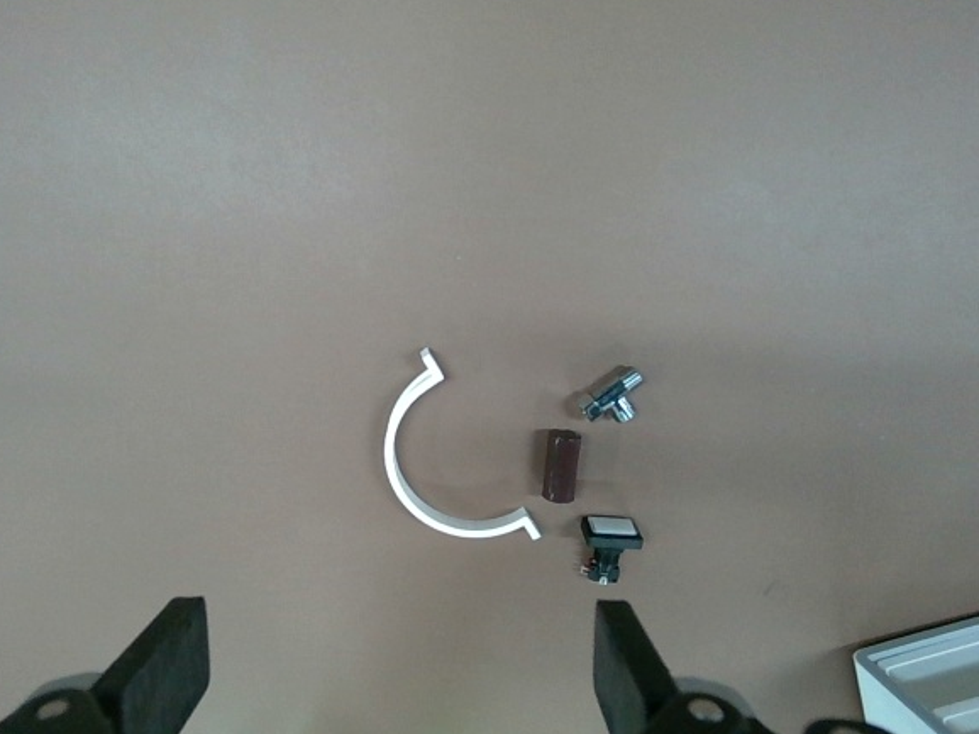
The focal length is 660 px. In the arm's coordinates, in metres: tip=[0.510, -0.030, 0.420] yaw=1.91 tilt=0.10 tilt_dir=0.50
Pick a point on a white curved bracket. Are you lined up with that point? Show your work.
White curved bracket: at (431, 377)
Where the gripper would land: (422, 371)
Offset right in the picture ≈ 0.007 m
Offset up in the picture ≈ -0.005 m
Picture right, in the arm's axes = (cos(yaw), sin(yaw)) = (cos(1.91), sin(1.91)) = (-0.333, 0.943)
Picture up, in the arm's axes = (-sin(yaw), cos(yaw)) = (-0.943, -0.333)
Move = offset right * picture right + offset up * picture up = 0.007 * (-0.333, 0.943) + (-0.005) * (-0.943, -0.333) = (0.002, 0.008) m
Target = tip + move = (0.510, -0.030) + (0.002, 0.008) = (0.512, -0.022) m
Distance to move = sqrt(0.002^2 + 0.008^2) = 0.008 m
Lined up (within 0.02 m)? 0.008 < 0.02, so yes
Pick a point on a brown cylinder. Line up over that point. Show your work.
Brown cylinder: at (563, 441)
Where the gripper would land: (422, 371)
Offset right in the picture ≈ 0.122 m
Offset up in the picture ≈ -0.064 m
Picture right, in the arm's axes = (cos(yaw), sin(yaw)) = (cos(1.91), sin(1.91)) = (-0.333, 0.943)
Picture up, in the arm's axes = (-sin(yaw), cos(yaw)) = (-0.943, -0.333)
Move = offset right * picture right + offset up * picture up = 0.122 * (-0.333, 0.943) + (-0.064) * (-0.943, -0.333) = (0.020, 0.136) m
Target = tip + move = (0.510, -0.030) + (0.020, 0.136) = (0.530, 0.106) m
Distance to move = sqrt(0.020^2 + 0.136^2) = 0.137 m
Already lined up (within 0.02 m)? 0.137 >= 0.02, so no
